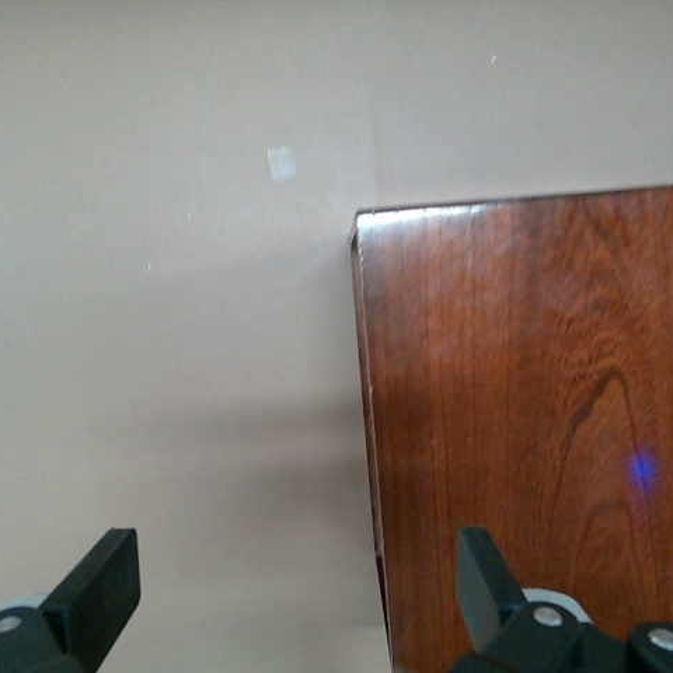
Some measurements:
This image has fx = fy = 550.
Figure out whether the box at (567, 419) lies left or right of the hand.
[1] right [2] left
1
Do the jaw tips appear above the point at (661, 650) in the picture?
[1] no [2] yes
2
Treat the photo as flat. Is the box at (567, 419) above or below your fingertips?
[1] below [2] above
2
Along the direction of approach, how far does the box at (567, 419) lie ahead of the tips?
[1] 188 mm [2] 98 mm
1
